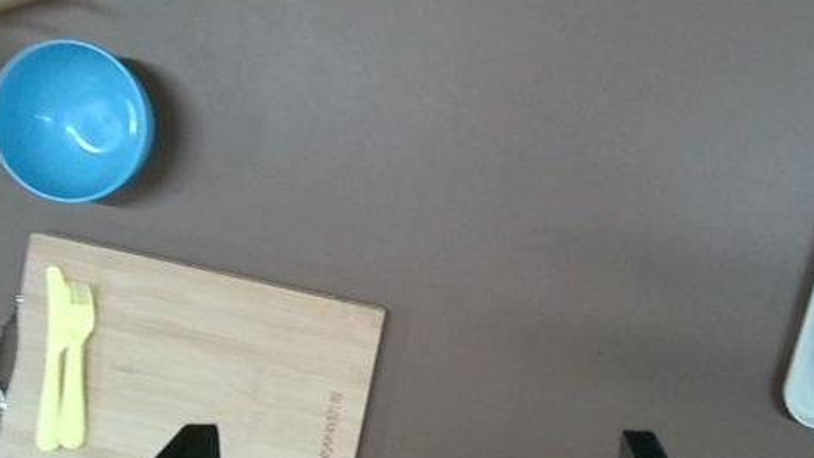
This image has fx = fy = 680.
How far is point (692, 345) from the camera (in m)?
0.625
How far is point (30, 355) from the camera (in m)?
0.620
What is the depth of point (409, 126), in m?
0.612
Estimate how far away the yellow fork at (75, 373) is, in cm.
63.5
